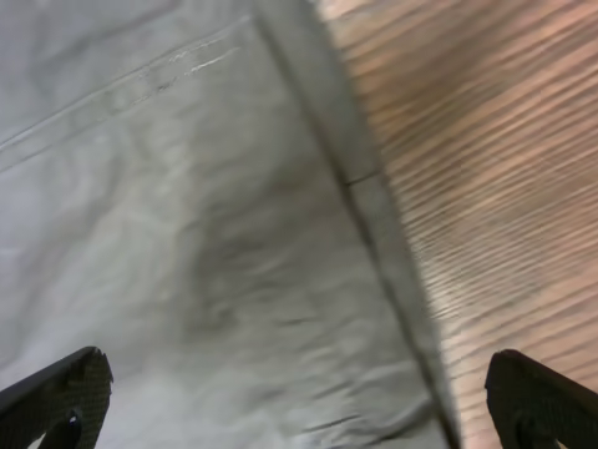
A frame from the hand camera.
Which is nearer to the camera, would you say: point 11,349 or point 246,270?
Point 246,270

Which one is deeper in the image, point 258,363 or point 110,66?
Point 258,363

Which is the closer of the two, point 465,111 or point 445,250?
Point 465,111

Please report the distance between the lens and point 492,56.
5.5 inches

